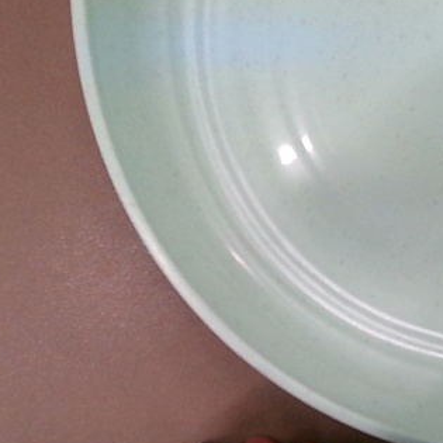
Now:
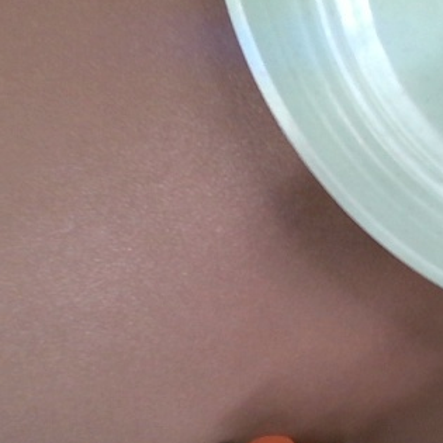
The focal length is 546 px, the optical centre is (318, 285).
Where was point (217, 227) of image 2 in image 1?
[121, 322]
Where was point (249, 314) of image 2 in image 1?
[154, 404]
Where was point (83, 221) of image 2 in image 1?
out of view
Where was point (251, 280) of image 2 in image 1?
[154, 372]
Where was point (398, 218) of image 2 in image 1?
[269, 332]
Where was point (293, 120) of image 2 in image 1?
[163, 245]
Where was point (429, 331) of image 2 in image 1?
[323, 422]
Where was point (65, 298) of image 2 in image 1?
out of view
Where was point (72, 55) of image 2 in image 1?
out of view
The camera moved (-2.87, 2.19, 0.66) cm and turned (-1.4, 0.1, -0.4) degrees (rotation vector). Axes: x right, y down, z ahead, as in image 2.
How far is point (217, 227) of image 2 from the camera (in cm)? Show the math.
Match in image 1: (121, 322)
Lens distortion: small
Corrected for the turn = (121, 322) rotated by (1.4, -0.1, 0.4) degrees = (120, 307)
Parallax in x = 120 − 217 = -97 px
Pixels from centre = 120 − 318 = -198 px
Depth = (focal length × move right − pixels from centre × move ahead) / parallax = (546 × (-2.87) − (-198) × 0.66) / (-97) = (-1567.02 − (-130.68)) / (-97) = -1436.34 / (-97) = 14.8 cm
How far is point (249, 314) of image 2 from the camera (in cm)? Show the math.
Match in image 1: (154, 404)
Lens distortion: small
Corrected for the turn = (154, 404) rotated by (1.4, -0.1, 0.4) degrees = (153, 389)
Parallax in x = 153 − 249 = -96 px
Pixels from centre = 153 − 318 = -165 px
Depth = (focal length × move right − pixels from centre × move ahead) / parallax = (546 × (-2.87) − (-165) × 0.66) / (-96) = (-1567.02 − (-108.9)) / (-96) = -1458.12 / (-96) = 15.2 cm
